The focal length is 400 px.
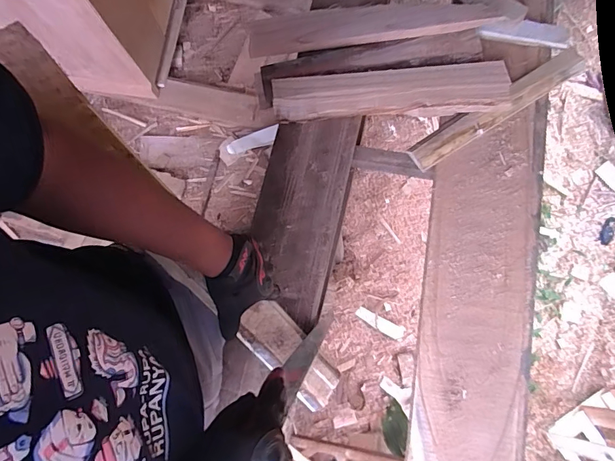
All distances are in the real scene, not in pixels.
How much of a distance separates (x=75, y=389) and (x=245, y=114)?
127.6 cm

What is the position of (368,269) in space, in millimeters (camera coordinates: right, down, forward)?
(216, 137, 1410)

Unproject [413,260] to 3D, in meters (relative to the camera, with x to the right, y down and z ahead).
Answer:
(0.395, 0.111, 1.495)

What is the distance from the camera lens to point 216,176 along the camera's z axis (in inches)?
56.57

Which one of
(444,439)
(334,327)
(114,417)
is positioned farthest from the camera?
(334,327)

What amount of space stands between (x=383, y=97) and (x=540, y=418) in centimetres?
179.1

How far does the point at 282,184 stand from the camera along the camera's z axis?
0.75 meters

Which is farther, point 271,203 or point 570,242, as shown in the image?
point 570,242

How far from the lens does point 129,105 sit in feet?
4.75

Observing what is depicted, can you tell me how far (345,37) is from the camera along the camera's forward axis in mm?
758

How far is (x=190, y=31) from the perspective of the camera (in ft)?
4.93

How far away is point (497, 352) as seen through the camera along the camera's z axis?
66.9 cm

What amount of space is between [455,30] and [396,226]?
2.699 feet

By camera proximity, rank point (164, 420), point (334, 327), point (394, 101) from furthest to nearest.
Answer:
point (334, 327)
point (394, 101)
point (164, 420)

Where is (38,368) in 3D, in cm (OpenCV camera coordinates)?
(-14.7, 7.6, 21.8)

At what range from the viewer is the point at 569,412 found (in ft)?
6.00

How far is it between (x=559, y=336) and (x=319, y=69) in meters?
1.82

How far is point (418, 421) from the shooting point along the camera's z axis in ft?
2.15

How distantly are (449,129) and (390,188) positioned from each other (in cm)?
71.0

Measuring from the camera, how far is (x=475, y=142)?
730mm

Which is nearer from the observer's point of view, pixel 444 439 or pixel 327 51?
pixel 444 439

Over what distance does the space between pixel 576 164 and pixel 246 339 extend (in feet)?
6.48

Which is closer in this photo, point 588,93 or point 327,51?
point 327,51
